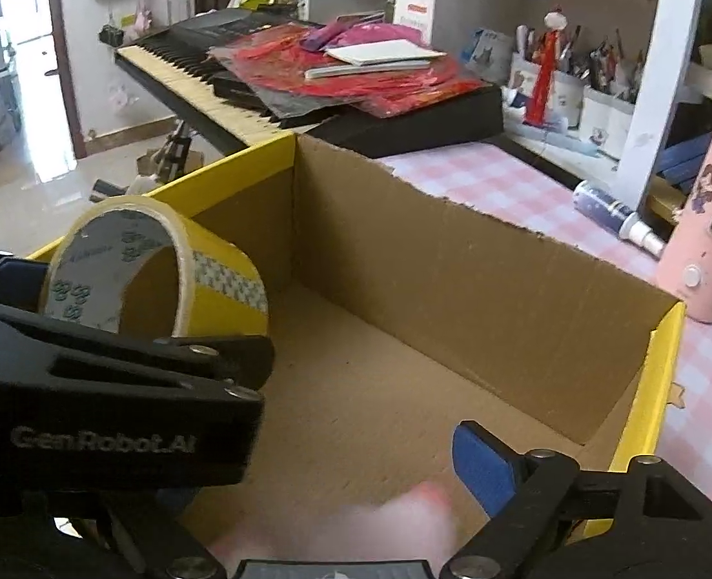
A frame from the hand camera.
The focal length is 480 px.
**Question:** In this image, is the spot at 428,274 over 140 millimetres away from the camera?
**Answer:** yes

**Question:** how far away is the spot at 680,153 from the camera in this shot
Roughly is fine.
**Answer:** 46 centimetres

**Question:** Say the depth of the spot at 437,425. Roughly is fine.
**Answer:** 26 centimetres

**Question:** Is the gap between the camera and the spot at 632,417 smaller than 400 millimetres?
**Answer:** yes

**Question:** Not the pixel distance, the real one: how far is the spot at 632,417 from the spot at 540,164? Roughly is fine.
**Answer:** 49 centimetres

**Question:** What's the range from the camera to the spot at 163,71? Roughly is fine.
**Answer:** 79 centimetres

